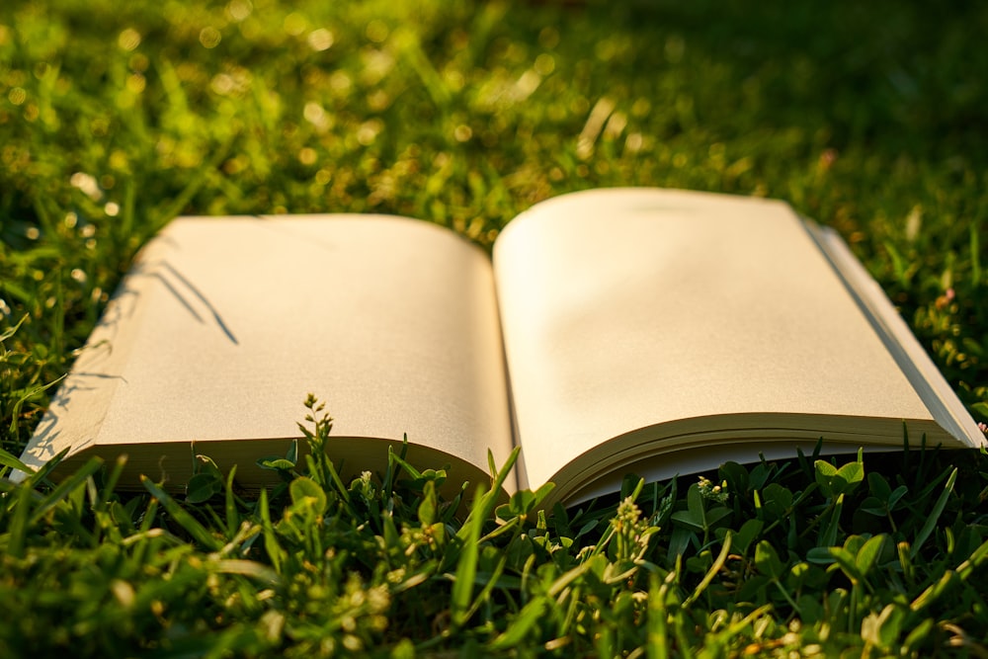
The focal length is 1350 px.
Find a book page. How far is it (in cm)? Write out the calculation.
Position in the image: (293, 342)
Opposite edges: (68, 377), (499, 330)
Apparent size = sqrt((499 - 68)^2 + (377 - 330)^2) = 434 px
True size: about 14.0 cm
Depth = focal length * true size / apparent size = 1350 * 14.0 / 434 = 43.5 cm
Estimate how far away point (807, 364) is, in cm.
42.1
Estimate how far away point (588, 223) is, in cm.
50.2
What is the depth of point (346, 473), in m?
0.41
